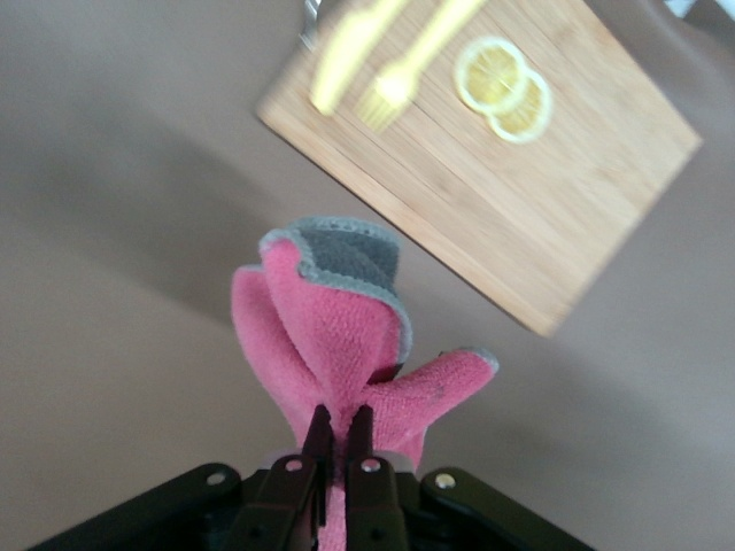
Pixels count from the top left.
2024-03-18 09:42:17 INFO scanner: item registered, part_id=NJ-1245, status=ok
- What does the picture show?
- A black gripper holds a pink and grey cloth over a grey surface, near a wooden board with yellow utensils and lemon slices on it.
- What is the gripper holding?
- It is holding a pink cloth with grey edging.
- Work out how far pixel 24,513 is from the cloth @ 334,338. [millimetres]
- 410 millimetres
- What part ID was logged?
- The logged part ID is NJ-1245.
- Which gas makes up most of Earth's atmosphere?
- Nitrogen
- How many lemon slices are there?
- Two slices
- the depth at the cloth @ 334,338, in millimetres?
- 157 millimetres
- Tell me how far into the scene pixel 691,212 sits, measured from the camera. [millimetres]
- 450 millimetres
